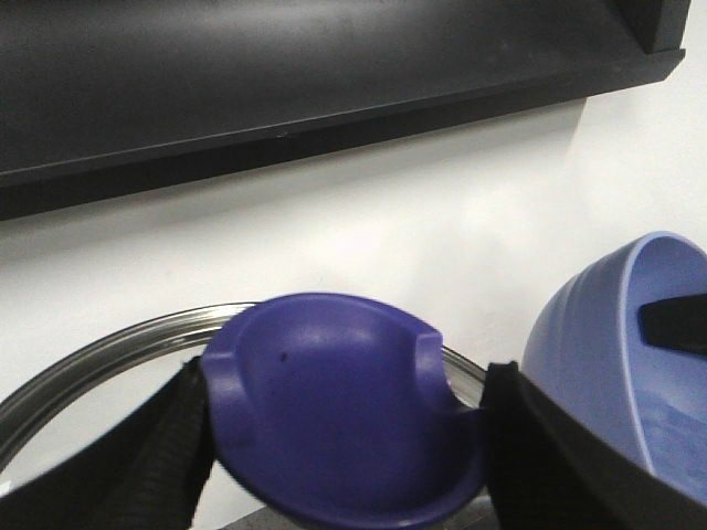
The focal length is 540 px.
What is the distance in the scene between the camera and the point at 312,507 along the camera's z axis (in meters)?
0.09

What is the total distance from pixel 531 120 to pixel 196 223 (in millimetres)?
283

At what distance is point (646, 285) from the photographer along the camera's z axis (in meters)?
0.28

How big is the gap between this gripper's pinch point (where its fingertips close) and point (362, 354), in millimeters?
15

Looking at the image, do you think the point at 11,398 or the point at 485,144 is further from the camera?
the point at 485,144

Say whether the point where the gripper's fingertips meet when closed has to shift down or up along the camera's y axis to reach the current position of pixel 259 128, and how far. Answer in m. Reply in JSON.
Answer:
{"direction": "up", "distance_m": 0.091}

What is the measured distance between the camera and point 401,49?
1.048 ft

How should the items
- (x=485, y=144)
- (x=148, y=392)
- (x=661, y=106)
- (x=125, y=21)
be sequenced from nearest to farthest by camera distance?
(x=125, y=21), (x=148, y=392), (x=485, y=144), (x=661, y=106)

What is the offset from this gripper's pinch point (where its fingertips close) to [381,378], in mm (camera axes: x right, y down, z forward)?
(7, -2, 11)

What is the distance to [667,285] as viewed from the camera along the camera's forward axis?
0.27 metres

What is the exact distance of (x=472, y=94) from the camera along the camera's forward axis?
331 mm

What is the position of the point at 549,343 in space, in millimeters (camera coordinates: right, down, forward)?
(82, 43, 231)

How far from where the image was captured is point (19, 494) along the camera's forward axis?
0.214ft

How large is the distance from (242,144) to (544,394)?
8.35 inches

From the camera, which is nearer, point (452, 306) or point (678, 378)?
point (678, 378)

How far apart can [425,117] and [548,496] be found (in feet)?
0.88

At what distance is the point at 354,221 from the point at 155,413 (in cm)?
31.7

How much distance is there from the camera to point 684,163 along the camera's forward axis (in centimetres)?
57.6

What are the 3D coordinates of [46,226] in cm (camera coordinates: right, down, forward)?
(-16.8, -0.9, 30.0)

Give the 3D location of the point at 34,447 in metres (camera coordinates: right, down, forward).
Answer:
(-0.197, 0.126, 0.340)

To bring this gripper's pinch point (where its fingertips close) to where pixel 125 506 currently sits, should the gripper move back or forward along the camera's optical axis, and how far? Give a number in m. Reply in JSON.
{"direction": "back", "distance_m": 0.050}

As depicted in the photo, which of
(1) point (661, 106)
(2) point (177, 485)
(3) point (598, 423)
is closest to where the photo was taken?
(2) point (177, 485)

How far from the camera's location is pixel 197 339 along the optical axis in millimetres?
190

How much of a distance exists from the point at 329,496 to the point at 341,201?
11.60 inches

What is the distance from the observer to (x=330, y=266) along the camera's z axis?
0.40m

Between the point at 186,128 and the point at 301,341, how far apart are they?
0.17 metres

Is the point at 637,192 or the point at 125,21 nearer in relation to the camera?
the point at 125,21
